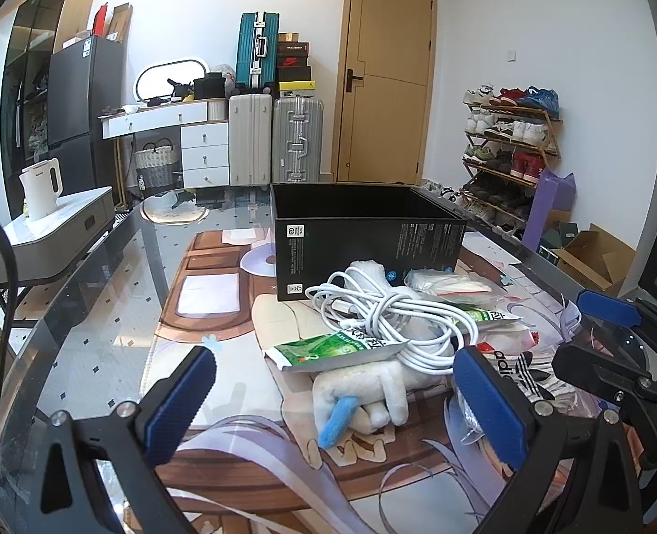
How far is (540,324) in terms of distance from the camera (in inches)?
8.79

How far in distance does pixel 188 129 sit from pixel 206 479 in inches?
80.64

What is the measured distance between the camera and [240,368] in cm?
17.3

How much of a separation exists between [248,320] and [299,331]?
4.2 cm

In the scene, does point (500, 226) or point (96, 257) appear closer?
point (96, 257)

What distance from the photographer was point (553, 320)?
228mm

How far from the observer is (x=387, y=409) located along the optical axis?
0.14 m

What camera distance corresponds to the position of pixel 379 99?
87.29 inches

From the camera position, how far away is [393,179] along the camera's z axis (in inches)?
104.84

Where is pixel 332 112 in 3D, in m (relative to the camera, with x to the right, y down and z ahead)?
(0.032, -1.344, 2.210)

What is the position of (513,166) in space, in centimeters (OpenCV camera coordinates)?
(108.8, -59.5, 134.0)

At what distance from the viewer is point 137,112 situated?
1411 mm

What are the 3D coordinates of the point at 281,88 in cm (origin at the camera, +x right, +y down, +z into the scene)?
(-33.8, -125.7, 169.8)

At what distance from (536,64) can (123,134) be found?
2851 millimetres

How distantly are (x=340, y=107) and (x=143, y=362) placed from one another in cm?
251.1

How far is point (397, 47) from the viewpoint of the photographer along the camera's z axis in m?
1.96

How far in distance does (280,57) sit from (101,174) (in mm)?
1591

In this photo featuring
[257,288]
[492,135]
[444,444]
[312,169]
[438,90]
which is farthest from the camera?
[438,90]

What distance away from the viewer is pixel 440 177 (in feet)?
7.90

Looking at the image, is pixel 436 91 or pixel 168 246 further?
pixel 436 91

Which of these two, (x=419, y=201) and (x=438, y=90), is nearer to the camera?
(x=419, y=201)

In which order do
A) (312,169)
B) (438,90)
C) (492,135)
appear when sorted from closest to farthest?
1. (492,135)
2. (312,169)
3. (438,90)

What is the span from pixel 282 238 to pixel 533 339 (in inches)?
7.86
